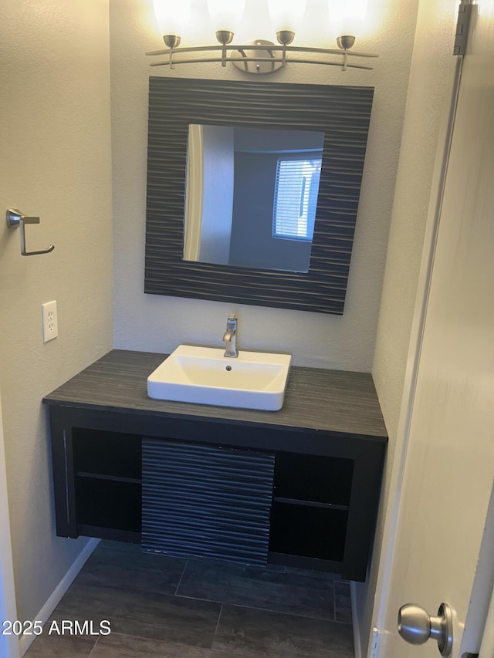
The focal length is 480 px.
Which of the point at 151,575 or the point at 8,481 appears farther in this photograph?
the point at 151,575

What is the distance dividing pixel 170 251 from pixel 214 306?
0.29 m

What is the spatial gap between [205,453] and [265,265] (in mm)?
780

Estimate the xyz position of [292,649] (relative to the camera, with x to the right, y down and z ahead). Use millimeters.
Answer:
(159, 1112, 1661)

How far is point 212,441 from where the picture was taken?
155cm

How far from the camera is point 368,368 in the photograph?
78.1 inches

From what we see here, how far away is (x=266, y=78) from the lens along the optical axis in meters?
1.78

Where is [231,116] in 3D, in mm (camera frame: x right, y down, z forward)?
(-60, -802, 1812)

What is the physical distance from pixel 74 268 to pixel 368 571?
144 centimetres

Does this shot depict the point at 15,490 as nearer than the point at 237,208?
Yes

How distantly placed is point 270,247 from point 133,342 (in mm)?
735

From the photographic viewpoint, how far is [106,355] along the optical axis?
80.0 inches

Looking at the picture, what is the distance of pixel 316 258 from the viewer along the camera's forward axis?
188 centimetres

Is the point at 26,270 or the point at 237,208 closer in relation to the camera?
the point at 26,270

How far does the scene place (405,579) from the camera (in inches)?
37.8

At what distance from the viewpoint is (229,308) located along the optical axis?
2.01 m

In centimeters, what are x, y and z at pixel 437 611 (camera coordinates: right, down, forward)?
(27, 41, 69)

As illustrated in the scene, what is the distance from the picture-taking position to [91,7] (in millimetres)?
1647

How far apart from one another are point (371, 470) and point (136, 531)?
0.84 meters

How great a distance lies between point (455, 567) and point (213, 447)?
1.00m

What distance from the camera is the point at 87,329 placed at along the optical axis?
1863 millimetres
